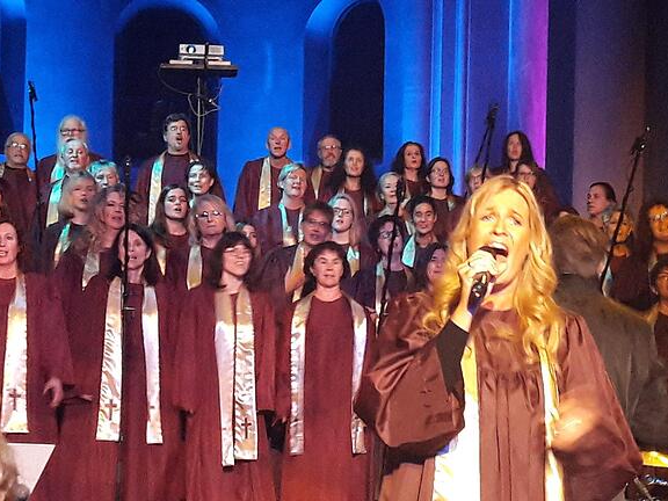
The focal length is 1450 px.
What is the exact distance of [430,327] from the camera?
11.9ft

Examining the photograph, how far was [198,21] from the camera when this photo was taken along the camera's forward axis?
53.5ft

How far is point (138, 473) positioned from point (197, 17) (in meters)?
9.13

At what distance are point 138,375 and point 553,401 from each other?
189 inches

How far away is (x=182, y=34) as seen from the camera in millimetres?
16291

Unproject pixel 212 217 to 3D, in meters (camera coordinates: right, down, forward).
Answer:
(-0.75, -0.20, 9.00)

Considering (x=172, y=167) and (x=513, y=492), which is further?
(x=172, y=167)

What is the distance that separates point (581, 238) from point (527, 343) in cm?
128

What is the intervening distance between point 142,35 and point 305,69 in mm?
1859

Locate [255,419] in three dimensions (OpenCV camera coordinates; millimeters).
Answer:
(-430, 927, 7979)

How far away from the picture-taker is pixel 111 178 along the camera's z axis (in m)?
10.0

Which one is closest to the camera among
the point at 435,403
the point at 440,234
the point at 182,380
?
the point at 435,403

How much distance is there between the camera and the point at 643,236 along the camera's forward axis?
29.8ft

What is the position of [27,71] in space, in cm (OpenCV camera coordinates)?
(-320, -187, 1517)

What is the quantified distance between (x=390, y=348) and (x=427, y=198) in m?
6.49

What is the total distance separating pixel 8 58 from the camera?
50.0 feet

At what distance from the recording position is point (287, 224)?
10.3m

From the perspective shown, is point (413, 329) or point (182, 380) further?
point (182, 380)

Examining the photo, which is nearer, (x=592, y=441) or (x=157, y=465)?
(x=592, y=441)

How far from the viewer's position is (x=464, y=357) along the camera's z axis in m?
3.60

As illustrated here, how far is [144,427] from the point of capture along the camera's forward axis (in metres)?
8.05

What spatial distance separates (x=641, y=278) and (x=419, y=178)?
2607mm

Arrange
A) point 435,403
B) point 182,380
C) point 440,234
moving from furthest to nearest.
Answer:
point 440,234, point 182,380, point 435,403
